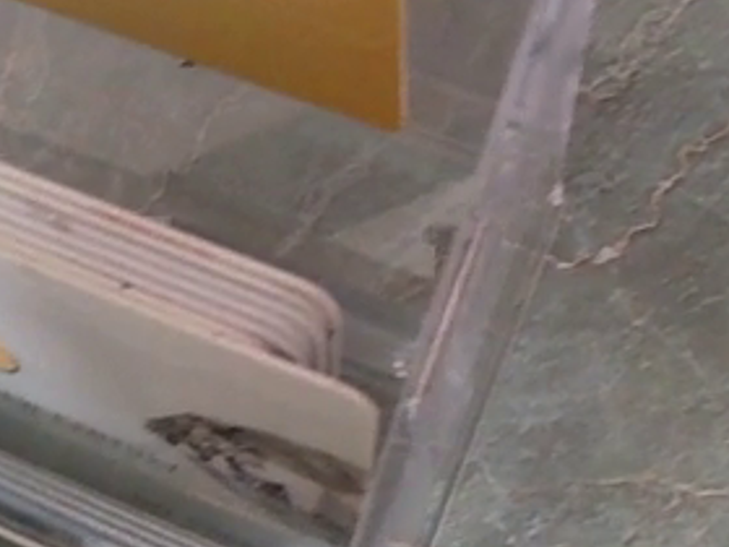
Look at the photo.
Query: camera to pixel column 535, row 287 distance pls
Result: Roughly 13.0 centimeters.
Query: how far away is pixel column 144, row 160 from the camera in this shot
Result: Roughly 14.1 centimeters.
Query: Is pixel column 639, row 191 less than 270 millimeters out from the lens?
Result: Yes.
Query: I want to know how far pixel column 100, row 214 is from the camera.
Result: Roughly 8.0 centimeters.
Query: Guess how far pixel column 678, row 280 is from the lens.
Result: Roughly 12.6 centimeters.
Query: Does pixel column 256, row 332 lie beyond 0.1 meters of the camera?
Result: No.
